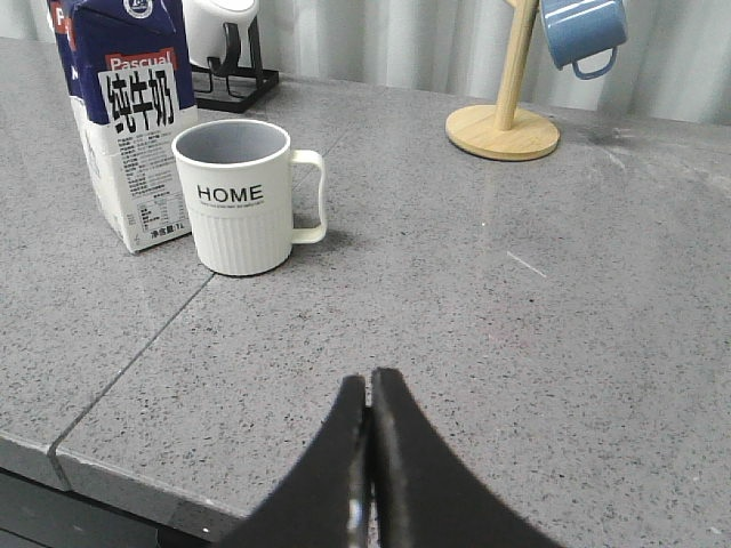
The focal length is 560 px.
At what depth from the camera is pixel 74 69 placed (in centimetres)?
37.2

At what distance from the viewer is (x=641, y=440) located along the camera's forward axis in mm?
320

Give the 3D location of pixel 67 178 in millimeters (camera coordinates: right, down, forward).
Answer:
(-287, -80, 553)

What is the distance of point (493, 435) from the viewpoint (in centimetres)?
32.0

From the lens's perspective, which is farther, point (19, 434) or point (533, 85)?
point (533, 85)

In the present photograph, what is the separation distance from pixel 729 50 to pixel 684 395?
0.53m

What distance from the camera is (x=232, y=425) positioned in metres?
0.32

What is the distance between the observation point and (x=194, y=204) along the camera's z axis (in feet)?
1.32

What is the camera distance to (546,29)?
547 millimetres

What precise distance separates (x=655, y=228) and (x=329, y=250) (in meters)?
0.29

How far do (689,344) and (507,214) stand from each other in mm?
187

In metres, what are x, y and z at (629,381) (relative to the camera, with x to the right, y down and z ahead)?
(0.167, 0.076, 0.354)

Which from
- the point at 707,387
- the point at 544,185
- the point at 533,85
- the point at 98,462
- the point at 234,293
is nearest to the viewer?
the point at 98,462

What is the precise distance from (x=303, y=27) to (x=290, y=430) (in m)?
0.65

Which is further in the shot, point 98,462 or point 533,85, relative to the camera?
point 533,85

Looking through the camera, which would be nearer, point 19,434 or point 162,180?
point 19,434

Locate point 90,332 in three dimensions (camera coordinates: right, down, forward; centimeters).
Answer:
(-18.2, 4.8, 38.1)

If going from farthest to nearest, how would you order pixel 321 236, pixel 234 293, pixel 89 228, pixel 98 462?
pixel 89 228 > pixel 321 236 > pixel 234 293 > pixel 98 462

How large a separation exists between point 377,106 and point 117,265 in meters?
0.40

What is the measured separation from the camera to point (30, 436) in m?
0.32

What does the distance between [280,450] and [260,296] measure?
0.438ft

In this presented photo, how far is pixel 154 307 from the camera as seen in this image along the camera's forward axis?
1.321 feet

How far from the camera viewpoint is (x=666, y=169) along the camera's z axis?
1.948 ft
